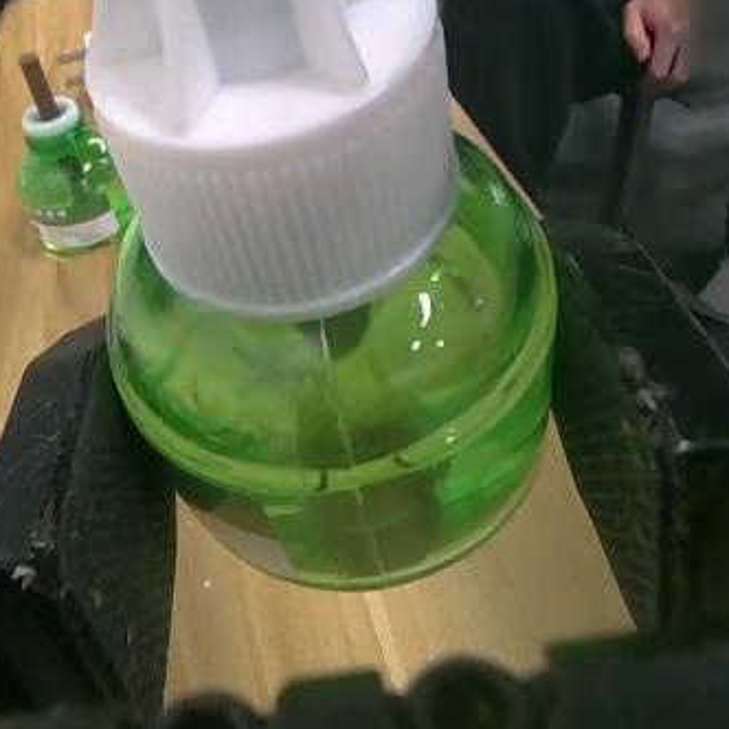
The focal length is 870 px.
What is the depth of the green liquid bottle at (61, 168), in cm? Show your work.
Actual size ~ 5.5 cm
Edge pixels: (36, 110), (95, 247)
Apparent size = sqrt((95 - 36)**2 + (247 - 110)**2) = 149 px
Distance = focal length * actual size / apparent size = 870 * 5.5 / 149 = 32.1 cm
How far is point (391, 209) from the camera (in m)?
0.063
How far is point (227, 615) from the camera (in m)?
0.213
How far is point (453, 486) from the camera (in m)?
0.076
